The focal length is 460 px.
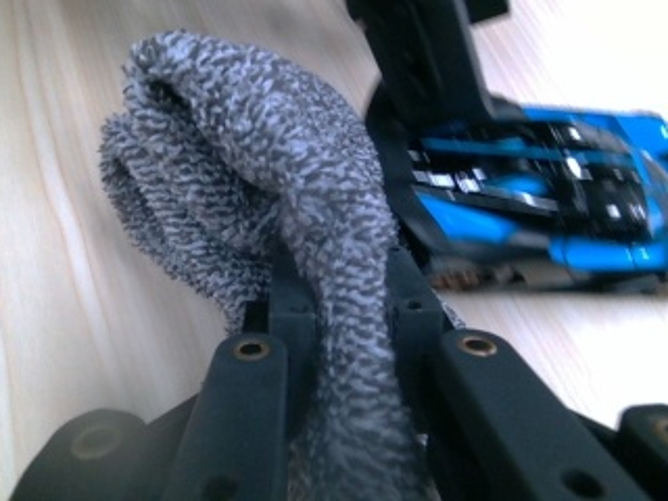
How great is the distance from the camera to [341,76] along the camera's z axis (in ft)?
0.585

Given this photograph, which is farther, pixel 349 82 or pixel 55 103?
pixel 349 82

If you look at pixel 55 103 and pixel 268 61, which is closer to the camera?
pixel 268 61

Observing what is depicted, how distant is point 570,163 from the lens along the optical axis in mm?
146

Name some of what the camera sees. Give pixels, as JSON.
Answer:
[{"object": "nubby grey cloth", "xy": [272, 197]}]

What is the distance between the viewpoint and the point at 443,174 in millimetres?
136

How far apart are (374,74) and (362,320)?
13.5 centimetres

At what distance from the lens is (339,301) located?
80 mm

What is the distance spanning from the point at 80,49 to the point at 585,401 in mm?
206

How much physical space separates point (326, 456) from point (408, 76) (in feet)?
0.311

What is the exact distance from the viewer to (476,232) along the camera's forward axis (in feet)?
0.437

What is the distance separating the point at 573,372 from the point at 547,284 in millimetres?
30

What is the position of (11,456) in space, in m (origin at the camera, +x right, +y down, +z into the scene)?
(-0.076, 0.049, 0.100)

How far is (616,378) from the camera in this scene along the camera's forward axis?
160 mm

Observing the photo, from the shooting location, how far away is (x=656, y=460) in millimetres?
56

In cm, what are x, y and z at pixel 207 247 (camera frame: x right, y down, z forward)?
(-3.0, -0.1, 10.6)

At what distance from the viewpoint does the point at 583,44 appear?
0.233 meters
